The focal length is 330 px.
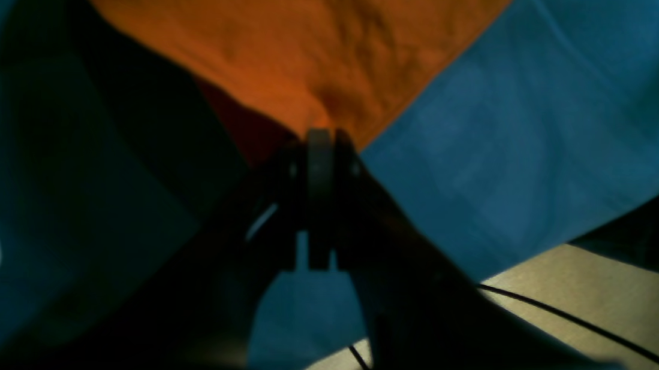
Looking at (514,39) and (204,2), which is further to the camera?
(514,39)

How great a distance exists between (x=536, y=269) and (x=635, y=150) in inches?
47.11

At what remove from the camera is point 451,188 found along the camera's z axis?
7.04 inches

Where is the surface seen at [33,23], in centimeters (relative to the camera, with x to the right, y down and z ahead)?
(-11.5, -6.3, 12.0)

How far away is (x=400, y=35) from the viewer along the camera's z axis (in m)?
0.159

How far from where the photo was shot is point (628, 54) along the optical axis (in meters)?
0.206

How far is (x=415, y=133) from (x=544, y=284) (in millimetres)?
1356

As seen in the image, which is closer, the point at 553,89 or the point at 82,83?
the point at 82,83

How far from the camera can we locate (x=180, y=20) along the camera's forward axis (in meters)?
0.131

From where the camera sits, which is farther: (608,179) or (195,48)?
(608,179)

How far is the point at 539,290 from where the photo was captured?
1.225 meters

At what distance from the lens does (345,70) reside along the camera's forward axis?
6.00 inches

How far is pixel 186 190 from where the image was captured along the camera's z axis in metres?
0.139

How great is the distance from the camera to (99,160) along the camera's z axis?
129mm

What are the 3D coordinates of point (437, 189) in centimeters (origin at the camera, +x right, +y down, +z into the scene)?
(5.7, 0.2, 17.7)

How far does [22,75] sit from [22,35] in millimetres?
15

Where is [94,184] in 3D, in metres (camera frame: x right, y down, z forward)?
(-0.097, 0.000, 0.129)

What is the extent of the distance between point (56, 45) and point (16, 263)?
88 millimetres

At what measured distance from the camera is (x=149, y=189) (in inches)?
5.32

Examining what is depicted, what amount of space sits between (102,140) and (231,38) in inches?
2.70
